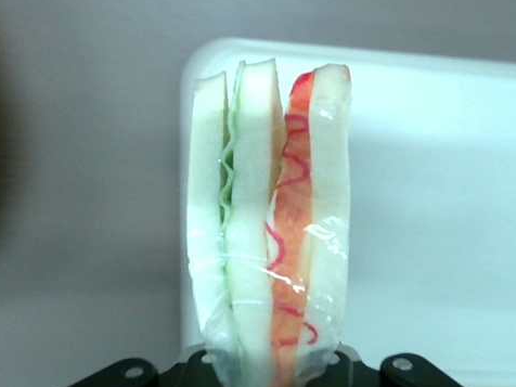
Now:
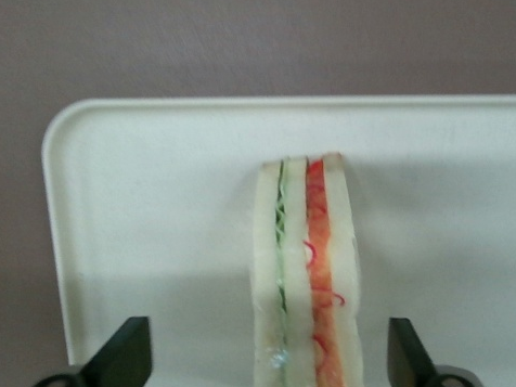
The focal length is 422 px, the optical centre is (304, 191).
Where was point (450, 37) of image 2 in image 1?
out of view
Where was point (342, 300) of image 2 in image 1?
moved
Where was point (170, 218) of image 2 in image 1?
hidden
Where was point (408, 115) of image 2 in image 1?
[491, 77]
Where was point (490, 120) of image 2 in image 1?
out of view
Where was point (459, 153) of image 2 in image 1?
out of view
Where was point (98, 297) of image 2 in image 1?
hidden
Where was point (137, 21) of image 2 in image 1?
out of view
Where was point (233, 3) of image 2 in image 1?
out of view
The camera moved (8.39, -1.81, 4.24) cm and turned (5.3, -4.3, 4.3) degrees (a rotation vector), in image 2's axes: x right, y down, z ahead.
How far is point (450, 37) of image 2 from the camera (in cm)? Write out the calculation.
Same point in image 1: out of view, so can't triangulate
Estimated depth ~ 22.9 cm
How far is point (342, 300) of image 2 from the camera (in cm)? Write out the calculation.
Same point in image 1: it moved, so can't triangulate
Estimated depth ~ 18.9 cm
